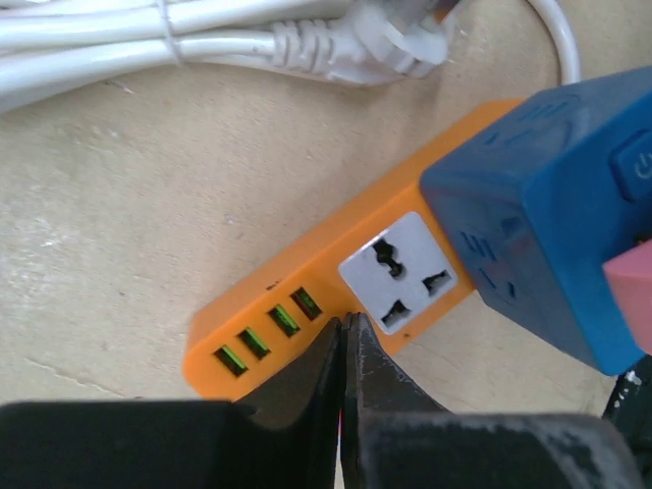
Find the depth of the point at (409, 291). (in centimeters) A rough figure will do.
Approx. 15 cm.
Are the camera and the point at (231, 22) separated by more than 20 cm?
No.
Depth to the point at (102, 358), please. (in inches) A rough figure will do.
Approx. 7 in.
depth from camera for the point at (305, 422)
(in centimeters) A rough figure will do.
Approx. 7 cm.
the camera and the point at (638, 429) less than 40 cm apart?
Yes.
